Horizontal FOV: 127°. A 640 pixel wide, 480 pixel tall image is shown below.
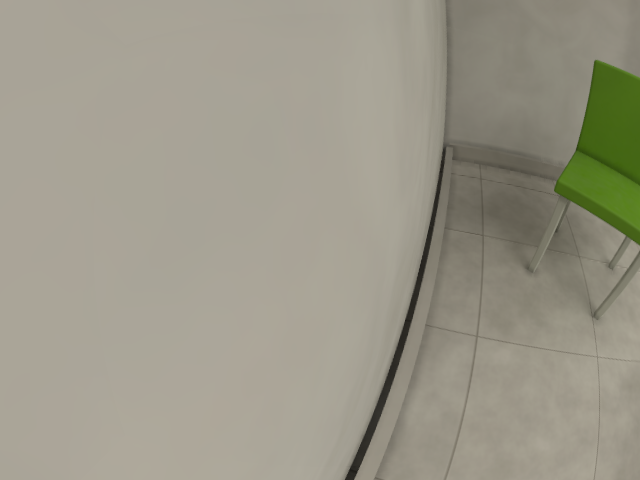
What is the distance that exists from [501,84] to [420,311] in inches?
64.18

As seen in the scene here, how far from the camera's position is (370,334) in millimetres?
330

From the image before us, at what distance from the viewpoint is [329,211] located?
13.7 centimetres

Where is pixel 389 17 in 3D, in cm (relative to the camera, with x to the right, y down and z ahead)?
(5.5, -17.5, 17.6)

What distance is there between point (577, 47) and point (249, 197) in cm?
225.7

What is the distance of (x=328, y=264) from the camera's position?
149mm

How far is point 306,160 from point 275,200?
0.024 m

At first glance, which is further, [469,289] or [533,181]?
[533,181]

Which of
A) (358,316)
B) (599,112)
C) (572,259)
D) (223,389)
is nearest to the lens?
(223,389)

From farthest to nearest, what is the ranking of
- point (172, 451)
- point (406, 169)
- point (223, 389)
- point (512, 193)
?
point (512, 193), point (406, 169), point (223, 389), point (172, 451)

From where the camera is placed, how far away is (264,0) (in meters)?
0.062

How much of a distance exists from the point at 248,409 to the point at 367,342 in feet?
0.809

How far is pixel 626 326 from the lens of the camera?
2.471 ft

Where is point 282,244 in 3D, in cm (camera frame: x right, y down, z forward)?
(-1.3, 0.2, 10.2)

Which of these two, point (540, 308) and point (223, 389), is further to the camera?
point (540, 308)

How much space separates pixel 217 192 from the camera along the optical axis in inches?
2.66

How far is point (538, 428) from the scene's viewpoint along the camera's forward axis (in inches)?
24.85

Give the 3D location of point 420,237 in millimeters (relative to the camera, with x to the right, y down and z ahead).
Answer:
(318, -8, 877)

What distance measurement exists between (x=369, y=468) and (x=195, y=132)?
876 mm

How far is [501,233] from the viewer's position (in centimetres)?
132.9

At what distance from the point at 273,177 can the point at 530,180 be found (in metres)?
2.215

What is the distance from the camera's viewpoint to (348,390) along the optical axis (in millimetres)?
287

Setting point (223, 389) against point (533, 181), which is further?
point (533, 181)
